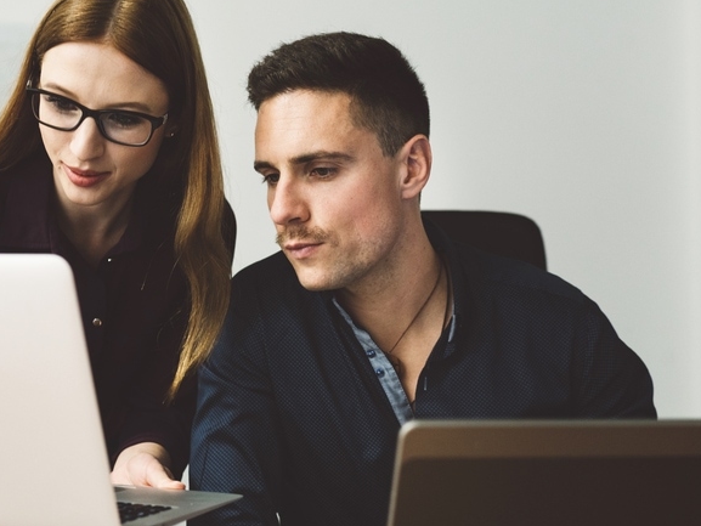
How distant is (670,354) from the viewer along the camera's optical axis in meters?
2.74

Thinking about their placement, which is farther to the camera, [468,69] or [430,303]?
[468,69]

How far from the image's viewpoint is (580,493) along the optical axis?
2.22ft

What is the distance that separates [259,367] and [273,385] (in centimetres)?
3

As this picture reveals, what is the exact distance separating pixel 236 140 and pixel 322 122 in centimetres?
120

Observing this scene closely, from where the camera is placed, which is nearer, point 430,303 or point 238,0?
point 430,303

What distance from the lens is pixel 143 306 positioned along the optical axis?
4.86ft

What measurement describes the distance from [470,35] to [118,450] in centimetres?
171

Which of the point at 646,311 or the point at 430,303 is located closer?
the point at 430,303

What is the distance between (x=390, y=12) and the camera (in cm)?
266

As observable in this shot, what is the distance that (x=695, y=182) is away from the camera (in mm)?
2762

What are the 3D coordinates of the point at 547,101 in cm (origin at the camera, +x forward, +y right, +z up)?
(272, 56, 46)

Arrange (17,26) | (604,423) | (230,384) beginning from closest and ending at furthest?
(604,423) → (230,384) → (17,26)

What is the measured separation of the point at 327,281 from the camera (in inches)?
53.0

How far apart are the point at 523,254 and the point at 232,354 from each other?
615 millimetres

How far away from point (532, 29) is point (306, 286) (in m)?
1.66

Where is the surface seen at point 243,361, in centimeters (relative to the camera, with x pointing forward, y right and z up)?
(134, -15, -14)

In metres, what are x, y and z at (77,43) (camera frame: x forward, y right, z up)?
(1.37, -0.39, 0.32)

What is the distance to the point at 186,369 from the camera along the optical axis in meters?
1.42

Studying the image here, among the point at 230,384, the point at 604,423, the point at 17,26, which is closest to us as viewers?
the point at 604,423

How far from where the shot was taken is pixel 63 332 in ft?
2.56

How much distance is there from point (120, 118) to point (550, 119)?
64.6 inches

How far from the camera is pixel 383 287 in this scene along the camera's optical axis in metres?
1.44
